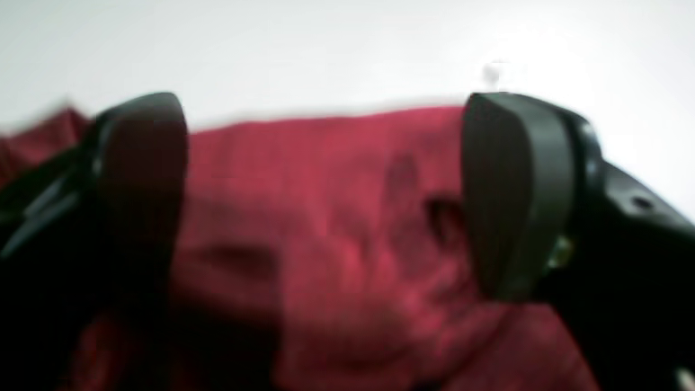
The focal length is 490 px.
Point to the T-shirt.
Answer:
(335, 264)

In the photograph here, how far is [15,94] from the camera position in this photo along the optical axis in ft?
0.61

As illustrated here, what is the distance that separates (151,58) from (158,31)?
0.61 inches

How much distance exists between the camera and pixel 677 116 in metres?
0.20

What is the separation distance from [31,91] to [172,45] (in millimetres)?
57

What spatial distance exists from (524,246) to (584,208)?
0.036ft

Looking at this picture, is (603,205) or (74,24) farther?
(74,24)

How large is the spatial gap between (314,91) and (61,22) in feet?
0.38

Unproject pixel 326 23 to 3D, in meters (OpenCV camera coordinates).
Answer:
(-0.009, -0.077, 0.215)

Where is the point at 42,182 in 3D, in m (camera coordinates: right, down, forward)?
(-0.046, -0.002, 0.073)

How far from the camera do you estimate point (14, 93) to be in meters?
0.19

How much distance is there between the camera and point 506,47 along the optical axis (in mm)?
211

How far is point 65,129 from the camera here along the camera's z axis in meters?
0.18

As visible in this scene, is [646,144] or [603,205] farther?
[646,144]

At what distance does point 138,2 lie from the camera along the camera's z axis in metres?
0.21

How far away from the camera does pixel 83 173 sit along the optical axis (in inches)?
2.97

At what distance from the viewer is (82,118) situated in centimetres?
18.1
